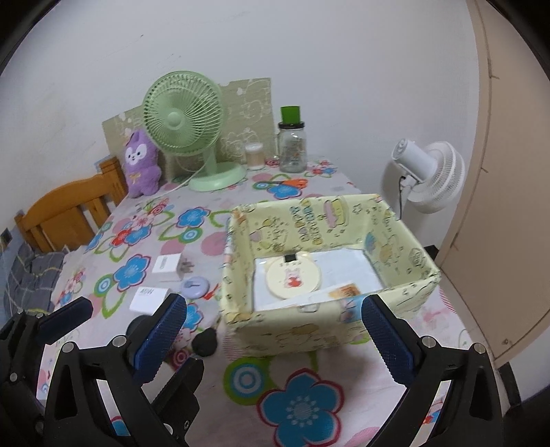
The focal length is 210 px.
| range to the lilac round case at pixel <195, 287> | 278 mm |
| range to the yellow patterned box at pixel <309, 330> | 154 mm |
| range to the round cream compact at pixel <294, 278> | 267 mm |
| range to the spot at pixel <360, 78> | 524 mm |
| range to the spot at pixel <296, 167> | 562 mm |
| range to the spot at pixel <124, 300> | 271 mm |
